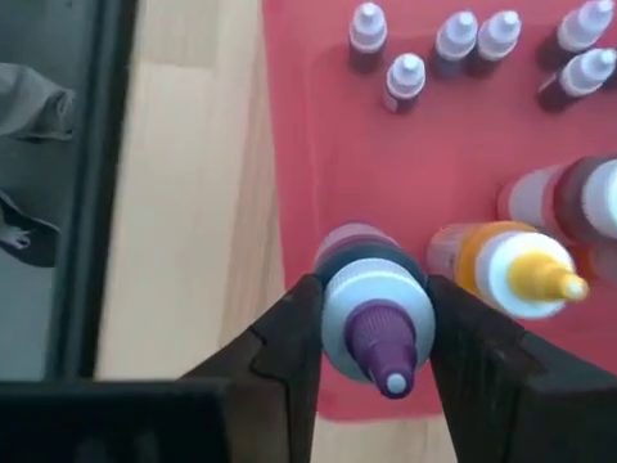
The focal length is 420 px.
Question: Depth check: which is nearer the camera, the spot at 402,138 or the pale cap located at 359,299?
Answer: The pale cap located at 359,299, by the look of it.

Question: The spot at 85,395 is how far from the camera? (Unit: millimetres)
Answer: The spot at 85,395 sits about 36 millimetres away.

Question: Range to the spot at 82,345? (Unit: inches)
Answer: Depth: 9.6 inches.

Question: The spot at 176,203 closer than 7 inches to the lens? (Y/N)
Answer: N.

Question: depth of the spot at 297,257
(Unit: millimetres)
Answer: I'd estimate 230 millimetres.

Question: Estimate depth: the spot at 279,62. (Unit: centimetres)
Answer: Roughly 23.2 centimetres from the viewpoint.

